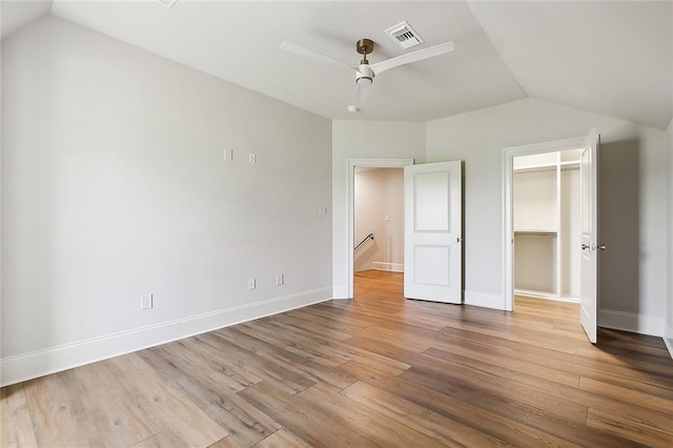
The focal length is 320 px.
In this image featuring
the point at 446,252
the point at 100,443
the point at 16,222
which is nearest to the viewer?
the point at 100,443

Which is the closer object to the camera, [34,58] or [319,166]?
[34,58]

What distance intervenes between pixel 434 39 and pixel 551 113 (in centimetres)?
214

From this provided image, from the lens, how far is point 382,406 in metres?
1.94

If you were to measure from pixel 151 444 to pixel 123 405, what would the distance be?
0.51 m

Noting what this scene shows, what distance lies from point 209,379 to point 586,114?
15.1 ft

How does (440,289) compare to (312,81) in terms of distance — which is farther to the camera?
(440,289)

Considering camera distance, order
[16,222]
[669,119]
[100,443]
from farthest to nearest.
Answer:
[669,119] > [16,222] > [100,443]

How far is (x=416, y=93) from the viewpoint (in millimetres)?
3736

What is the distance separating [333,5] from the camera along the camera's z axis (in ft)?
7.38

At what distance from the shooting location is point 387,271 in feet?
24.4

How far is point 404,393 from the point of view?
208 centimetres

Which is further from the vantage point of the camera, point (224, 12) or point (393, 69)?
point (393, 69)

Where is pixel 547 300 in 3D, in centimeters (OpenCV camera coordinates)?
(303, 110, 456)

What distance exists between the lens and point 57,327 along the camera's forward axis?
2439mm

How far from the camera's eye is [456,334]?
319cm

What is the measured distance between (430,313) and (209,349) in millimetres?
2558

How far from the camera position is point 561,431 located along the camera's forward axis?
5.60 feet

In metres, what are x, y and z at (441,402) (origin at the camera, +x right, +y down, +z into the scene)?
(0.65, 1.11, 1.98)

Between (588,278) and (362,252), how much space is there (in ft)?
16.9

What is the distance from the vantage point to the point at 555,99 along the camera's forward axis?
3.61 meters

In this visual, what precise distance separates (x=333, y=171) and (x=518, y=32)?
289 centimetres

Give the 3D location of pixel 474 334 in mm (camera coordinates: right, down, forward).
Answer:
(1390, 1115, 3191)
